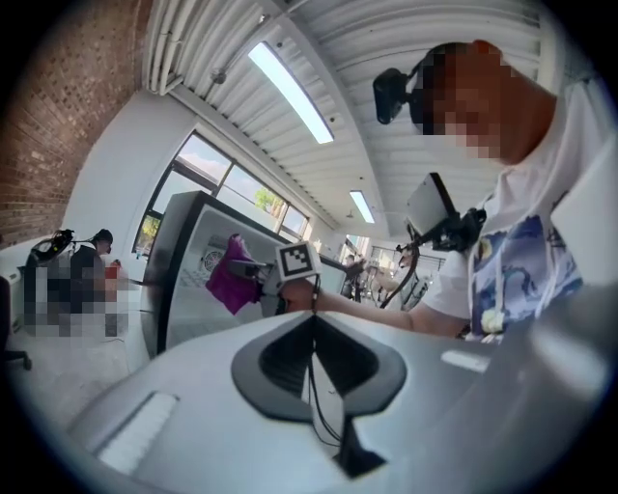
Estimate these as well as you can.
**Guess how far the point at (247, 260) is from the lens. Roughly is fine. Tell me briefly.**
It's 31cm away.

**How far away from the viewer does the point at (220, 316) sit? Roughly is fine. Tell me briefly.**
53cm from the camera.

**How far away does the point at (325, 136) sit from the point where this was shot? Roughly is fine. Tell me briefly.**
Looks like 134cm.

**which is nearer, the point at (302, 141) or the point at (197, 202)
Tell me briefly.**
The point at (197, 202) is nearer.

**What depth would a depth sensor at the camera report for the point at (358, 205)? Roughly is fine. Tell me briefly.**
The depth is 255cm.

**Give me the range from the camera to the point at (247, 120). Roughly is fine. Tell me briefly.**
Maybe 172cm.

